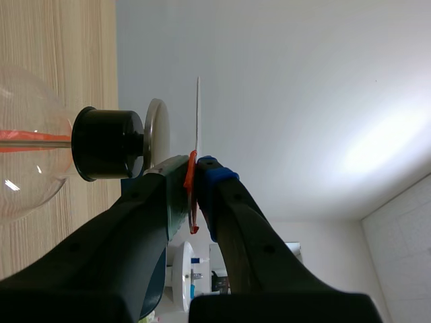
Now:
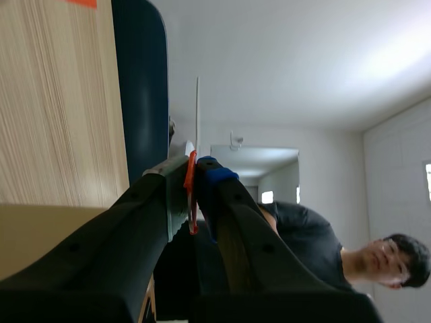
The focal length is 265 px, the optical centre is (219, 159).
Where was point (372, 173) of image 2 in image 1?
[380, 264]
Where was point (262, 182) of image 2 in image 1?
hidden
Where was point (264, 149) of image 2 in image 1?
hidden
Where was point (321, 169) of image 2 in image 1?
[326, 262]
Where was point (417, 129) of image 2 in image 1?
[413, 214]
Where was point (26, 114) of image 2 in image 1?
[40, 249]
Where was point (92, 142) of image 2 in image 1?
hidden
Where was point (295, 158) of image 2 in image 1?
[298, 251]
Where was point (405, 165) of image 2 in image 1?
[412, 253]
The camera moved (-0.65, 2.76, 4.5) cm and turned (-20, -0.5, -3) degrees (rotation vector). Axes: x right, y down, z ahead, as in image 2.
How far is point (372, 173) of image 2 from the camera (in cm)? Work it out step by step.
In image 1: (380, 264)
Lens distortion: small
With the camera's turn undone = (380, 264) rotated by (20, 0.5, 3) degrees = (368, 174)
Shift in x = 368 − 372 = -4 px, too small to triangulate
Depth ≈ 279.5 cm
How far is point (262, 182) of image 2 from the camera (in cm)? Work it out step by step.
In image 1: hidden, so can't triangulate
Depth ≈ 367.5 cm
